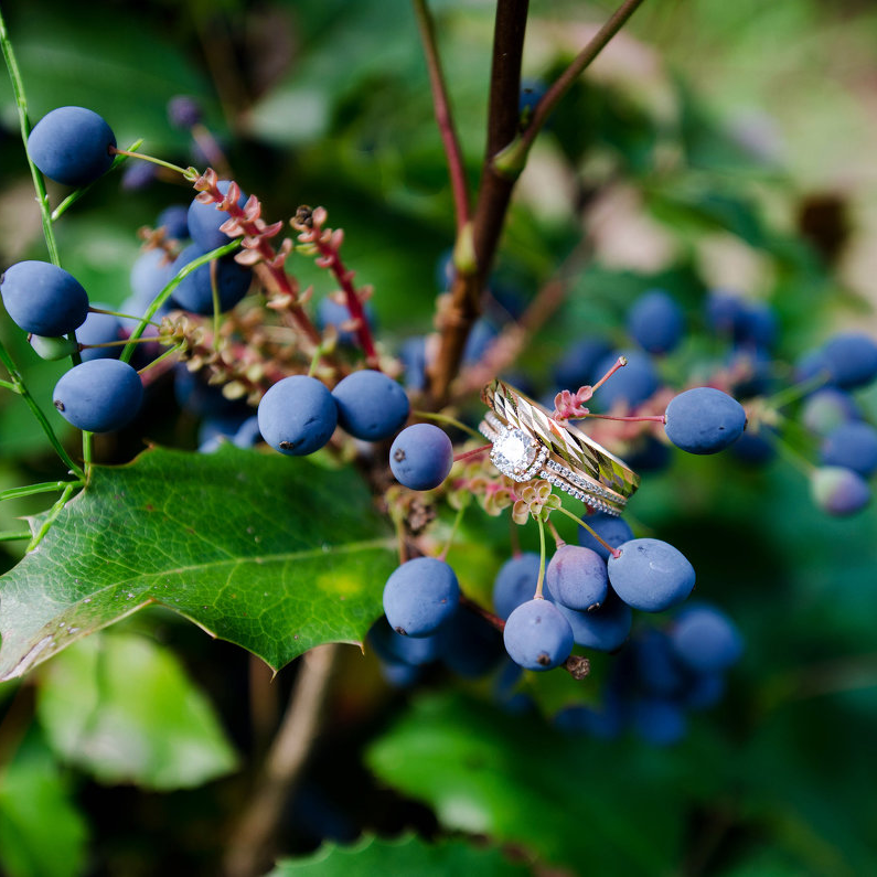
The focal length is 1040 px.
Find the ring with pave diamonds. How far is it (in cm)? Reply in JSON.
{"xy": [552, 450], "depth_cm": 11.2}
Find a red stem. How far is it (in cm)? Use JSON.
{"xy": [350, 293], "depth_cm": 12.7}
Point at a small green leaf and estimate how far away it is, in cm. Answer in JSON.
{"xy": [204, 556], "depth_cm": 12.2}
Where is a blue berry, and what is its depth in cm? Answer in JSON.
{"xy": [99, 395], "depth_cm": 11.1}
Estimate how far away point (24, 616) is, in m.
0.110
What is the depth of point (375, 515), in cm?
13.9
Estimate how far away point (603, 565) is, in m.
0.118
